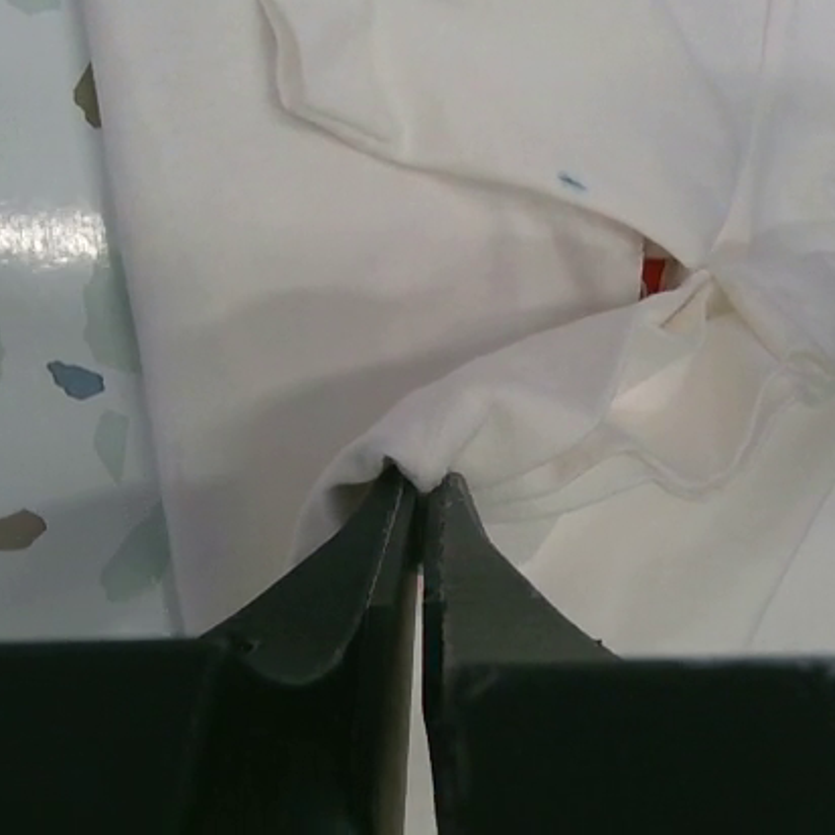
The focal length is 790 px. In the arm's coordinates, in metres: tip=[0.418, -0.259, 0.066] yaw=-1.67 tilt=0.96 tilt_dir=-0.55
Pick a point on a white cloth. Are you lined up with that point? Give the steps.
White cloth: pixel (317, 278)
Spot straight below the gripper: (325, 455)
Offset right in the picture ≈ -0.003 m
Offset up in the picture ≈ 0.042 m
Picture right, in the arm's axes = (cos(yaw), sin(yaw)) = (cos(-1.67), sin(-1.67)) = (-0.099, -0.995)
Picture up, in the arm's axes = (-sin(yaw), cos(yaw)) = (0.995, -0.099)
Move = offset right × picture right + offset up × picture up = -0.003 × (-0.099, -0.995) + 0.042 × (0.995, -0.099) = (0.042, -0.001) m
Goal = tip + move = (0.418, -0.259) + (0.042, -0.001) = (0.460, -0.260) m
Length of the move = √(0.042² + (-0.001)²) = 0.042 m
Lined up (within 0.02 m)? 0.042 ≥ 0.02, so no
